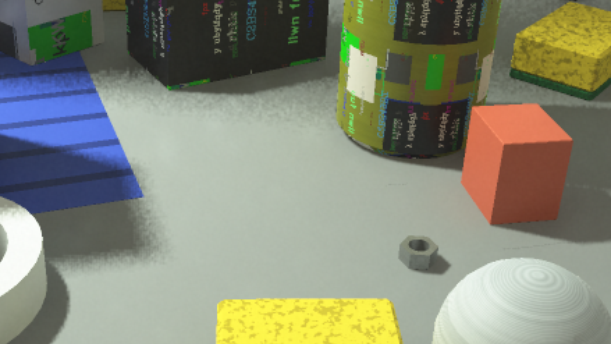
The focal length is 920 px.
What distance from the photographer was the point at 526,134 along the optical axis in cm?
46.3

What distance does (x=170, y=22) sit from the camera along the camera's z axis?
1.890 ft

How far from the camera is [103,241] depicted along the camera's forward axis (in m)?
0.446

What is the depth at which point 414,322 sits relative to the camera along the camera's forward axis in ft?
1.325

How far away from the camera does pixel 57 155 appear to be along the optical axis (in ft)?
1.696

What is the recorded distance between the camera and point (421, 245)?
0.447m
